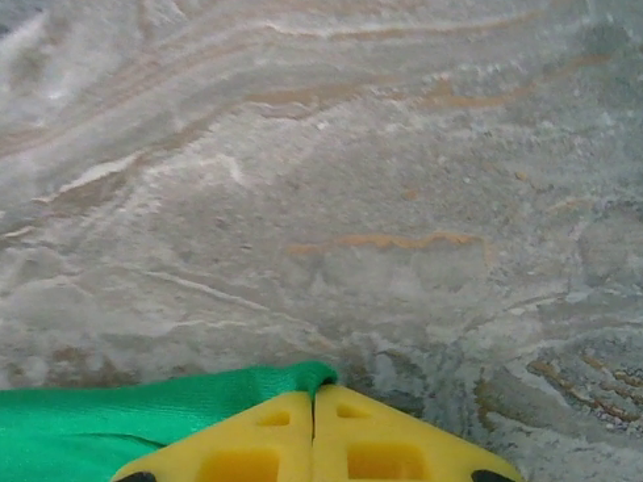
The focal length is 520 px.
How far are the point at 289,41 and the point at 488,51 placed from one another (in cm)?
7.5

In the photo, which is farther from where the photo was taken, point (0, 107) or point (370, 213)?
point (0, 107)

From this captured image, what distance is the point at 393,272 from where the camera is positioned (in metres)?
0.16

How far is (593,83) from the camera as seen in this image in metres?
0.14

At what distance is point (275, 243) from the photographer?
182 mm

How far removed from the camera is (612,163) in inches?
5.43

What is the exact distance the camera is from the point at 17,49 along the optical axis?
0.28m

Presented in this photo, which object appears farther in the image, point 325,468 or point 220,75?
point 220,75

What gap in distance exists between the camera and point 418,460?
71 millimetres

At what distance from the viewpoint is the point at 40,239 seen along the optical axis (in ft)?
0.80

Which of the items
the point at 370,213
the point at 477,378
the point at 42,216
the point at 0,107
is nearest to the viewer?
the point at 477,378

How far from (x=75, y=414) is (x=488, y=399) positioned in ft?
0.49

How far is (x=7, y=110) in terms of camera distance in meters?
0.27

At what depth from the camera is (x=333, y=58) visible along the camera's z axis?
18.2 centimetres

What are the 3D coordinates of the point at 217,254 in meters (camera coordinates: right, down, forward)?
(-0.039, 0.005, 0.193)

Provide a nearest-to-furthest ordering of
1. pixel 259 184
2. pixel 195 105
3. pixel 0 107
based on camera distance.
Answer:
pixel 259 184 < pixel 195 105 < pixel 0 107

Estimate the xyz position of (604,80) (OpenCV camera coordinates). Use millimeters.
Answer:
(78, -44, 142)

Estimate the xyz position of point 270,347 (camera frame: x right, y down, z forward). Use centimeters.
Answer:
(-1.8, 3.6, 17.8)

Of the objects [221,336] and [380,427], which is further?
[221,336]

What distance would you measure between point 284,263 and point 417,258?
0.05m

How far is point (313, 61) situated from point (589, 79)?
0.09m

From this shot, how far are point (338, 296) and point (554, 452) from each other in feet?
0.24

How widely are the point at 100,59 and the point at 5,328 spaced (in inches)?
5.49
